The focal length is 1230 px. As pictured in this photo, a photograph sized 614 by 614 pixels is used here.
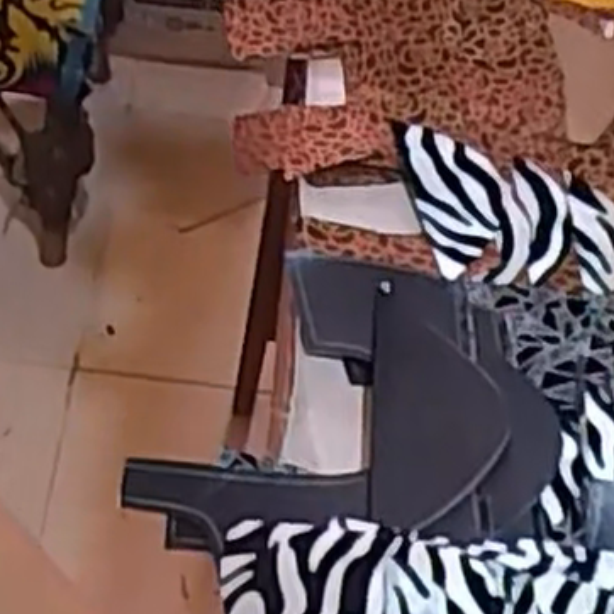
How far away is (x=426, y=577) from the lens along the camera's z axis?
587 mm

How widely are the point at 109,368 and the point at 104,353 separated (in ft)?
0.069

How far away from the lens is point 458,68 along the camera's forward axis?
780 millimetres

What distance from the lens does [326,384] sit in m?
0.662

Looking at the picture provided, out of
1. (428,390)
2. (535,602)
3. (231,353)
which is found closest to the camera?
(535,602)

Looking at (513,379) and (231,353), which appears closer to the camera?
(513,379)

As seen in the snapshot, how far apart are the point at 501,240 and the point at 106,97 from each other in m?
1.127

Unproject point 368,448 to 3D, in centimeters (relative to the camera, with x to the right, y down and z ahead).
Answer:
(3.1, 7.2, 63.5)

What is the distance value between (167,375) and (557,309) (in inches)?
34.31

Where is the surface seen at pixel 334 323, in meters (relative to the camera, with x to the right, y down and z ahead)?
(0.015, 0.008, 0.669)

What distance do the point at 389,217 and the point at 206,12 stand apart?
39.94 inches

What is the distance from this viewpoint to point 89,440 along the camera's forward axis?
58.41 inches

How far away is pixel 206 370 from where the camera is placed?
149.5 centimetres

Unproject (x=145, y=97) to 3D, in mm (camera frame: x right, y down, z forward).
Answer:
(-235, -304, 1753)

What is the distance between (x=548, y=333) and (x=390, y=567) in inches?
6.65

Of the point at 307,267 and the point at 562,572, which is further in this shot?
the point at 307,267

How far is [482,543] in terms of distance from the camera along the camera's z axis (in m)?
0.599

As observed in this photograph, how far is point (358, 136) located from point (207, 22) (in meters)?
0.977

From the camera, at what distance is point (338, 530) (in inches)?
23.70

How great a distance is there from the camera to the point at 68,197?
4.829ft

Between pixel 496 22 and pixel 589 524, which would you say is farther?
pixel 496 22

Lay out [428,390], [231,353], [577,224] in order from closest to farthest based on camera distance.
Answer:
1. [428,390]
2. [577,224]
3. [231,353]

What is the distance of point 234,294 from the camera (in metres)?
1.537
